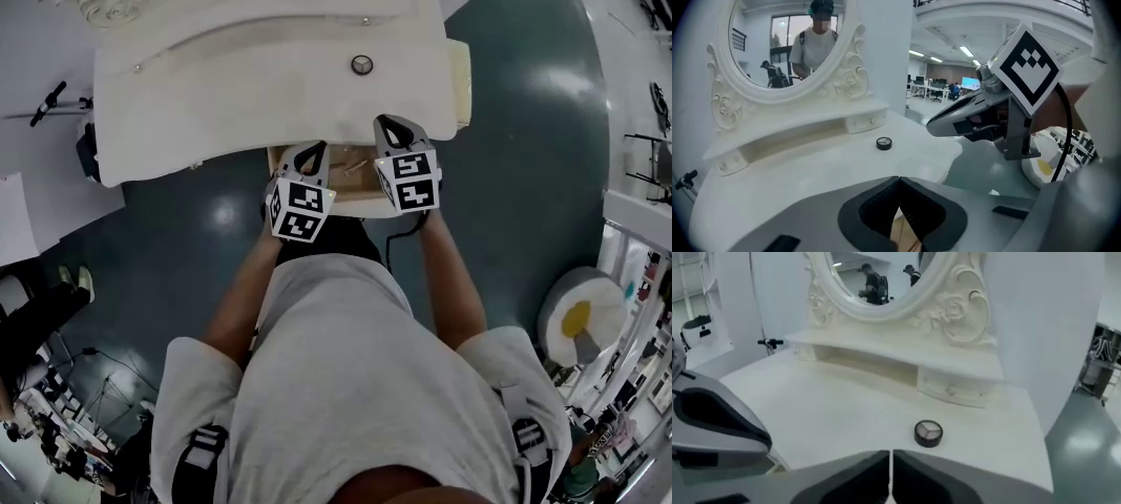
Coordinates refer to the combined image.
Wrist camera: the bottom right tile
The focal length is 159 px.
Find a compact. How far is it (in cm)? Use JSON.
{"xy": [927, 432], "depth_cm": 25.2}
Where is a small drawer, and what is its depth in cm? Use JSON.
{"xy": [948, 385], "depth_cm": 32.8}
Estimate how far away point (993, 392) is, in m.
0.30
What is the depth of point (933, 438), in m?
0.24
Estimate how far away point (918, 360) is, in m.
0.34
